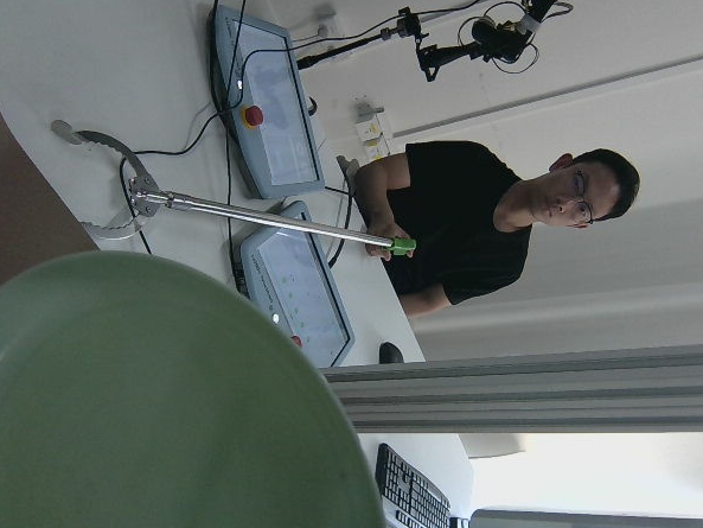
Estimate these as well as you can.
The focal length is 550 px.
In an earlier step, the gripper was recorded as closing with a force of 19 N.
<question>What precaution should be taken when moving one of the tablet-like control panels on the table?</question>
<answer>Avoid pressing its red button or pulling its cable.</answer>
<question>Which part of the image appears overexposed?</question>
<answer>The lower right area.</answer>
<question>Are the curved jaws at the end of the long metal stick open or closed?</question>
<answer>The curved jaws are open, with their tips spread apart.</answer>
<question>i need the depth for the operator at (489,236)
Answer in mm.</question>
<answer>1550 mm.</answer>
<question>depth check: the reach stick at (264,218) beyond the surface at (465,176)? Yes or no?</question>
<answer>No.</answer>
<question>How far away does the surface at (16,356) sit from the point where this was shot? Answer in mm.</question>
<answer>207 mm.</answer>
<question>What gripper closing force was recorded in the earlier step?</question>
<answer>19 N.</answer>
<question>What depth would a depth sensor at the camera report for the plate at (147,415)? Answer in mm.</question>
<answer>218 mm.</answer>
